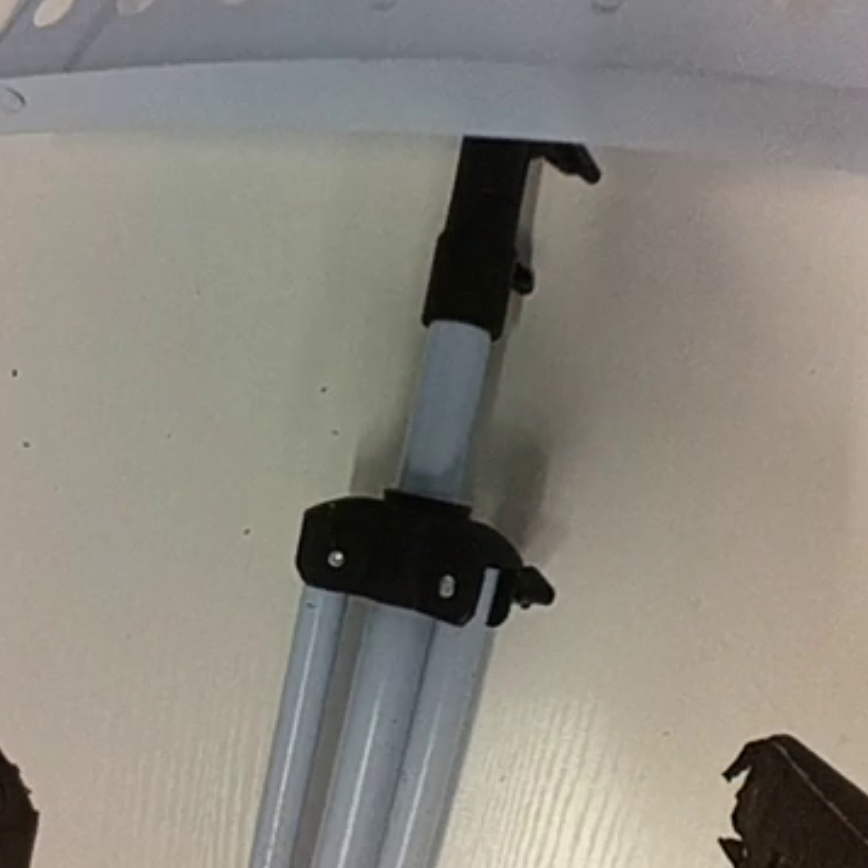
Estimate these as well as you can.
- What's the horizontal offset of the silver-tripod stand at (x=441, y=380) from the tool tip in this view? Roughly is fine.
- 18mm to the right
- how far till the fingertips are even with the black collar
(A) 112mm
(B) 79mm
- A
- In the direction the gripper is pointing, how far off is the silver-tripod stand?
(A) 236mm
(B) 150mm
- B
